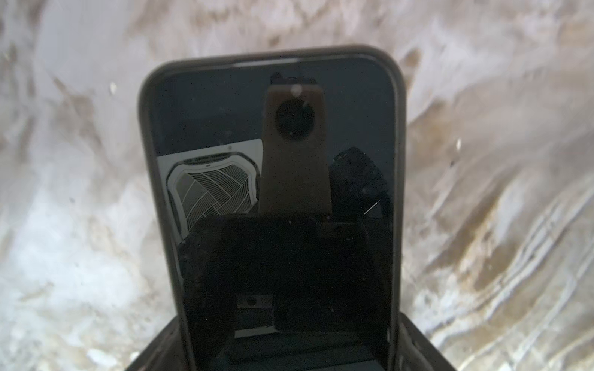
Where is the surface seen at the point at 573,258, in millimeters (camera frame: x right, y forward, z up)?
(97, 91, -24)

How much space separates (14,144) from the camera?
0.088m

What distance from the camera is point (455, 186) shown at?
0.087 metres

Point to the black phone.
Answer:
(272, 184)

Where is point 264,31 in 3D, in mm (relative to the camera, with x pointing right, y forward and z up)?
(-10, 79, 45)

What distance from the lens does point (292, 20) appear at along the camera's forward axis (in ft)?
0.256

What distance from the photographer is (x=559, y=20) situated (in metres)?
0.077

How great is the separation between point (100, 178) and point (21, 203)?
33 mm

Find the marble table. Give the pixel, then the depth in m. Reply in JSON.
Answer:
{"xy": [54, 223], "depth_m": 0.094}

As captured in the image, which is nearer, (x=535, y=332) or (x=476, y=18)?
(x=476, y=18)

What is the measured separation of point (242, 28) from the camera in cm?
7.9

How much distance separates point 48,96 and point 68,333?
8.9 centimetres

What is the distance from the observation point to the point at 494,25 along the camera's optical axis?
0.077 meters

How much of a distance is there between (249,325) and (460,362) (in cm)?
8.5

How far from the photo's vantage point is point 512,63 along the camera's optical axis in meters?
0.079

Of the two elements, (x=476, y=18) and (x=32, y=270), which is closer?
(x=476, y=18)

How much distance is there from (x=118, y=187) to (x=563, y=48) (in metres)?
0.150

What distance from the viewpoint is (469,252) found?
92 millimetres
